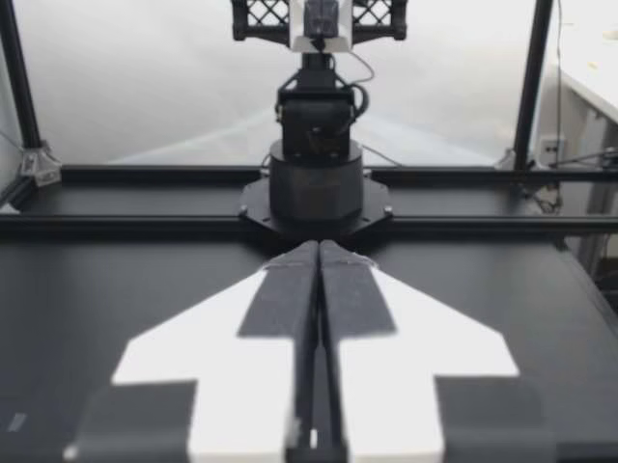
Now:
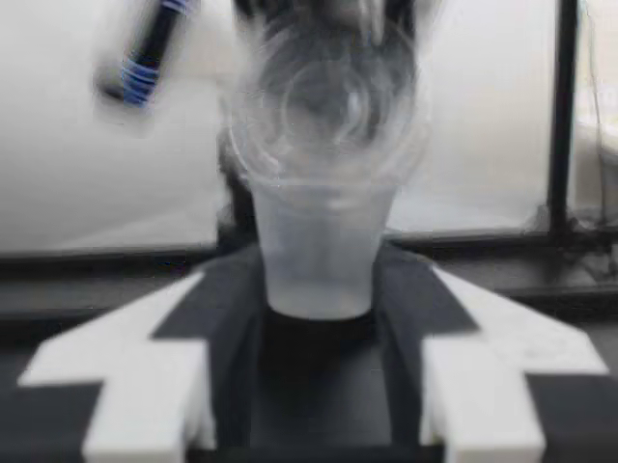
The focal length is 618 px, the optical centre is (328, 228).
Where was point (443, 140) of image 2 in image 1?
[438, 91]
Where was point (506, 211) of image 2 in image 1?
[482, 150]
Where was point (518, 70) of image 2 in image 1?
[502, 39]
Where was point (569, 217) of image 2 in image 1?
[529, 160]
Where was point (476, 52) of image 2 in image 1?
[470, 22]
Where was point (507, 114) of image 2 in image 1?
[490, 73]
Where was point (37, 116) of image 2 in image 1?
[107, 51]
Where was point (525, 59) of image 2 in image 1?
[509, 30]
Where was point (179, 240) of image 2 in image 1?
[218, 158]
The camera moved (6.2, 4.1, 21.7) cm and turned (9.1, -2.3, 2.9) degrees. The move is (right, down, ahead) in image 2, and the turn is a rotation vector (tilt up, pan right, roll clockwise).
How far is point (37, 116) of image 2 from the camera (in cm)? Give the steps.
Same point in image 1: (107, 51)
Lens distortion: small
With the camera's turn undone = (107, 51) rotated by (-9.1, 2.3, -2.9) degrees = (135, 165)
Shift in x = 135 - 37 = 98 px
Pixels from centre = 135 - 328 = -193 px
Depth = (focal length * move right - pixels from centre * move ahead) / shift = (618 * 6.2 - (-193) * 21.7) / 98 = (3831.6 - (-4188.1)) / 98 = 8019.7 / 98 = 81.8 cm
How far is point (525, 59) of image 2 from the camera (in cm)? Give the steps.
Same point in image 1: (509, 30)
Lens distortion: small
With the camera's turn undone = (509, 30) rotated by (-9.1, 2.3, -2.9) degrees = (521, 123)
Shift in y = 123 - 59 = 64 px
Pixels from centre = 123 - 228 = -105 px
Depth = (focal length * move down - pixels from centre * move ahead) / shift = (618 * 4.1 - (-105) * 21.7) / 64 = (2533.8 - (-2278.5)) / 64 = 4812.3 / 64 = 75.2 cm
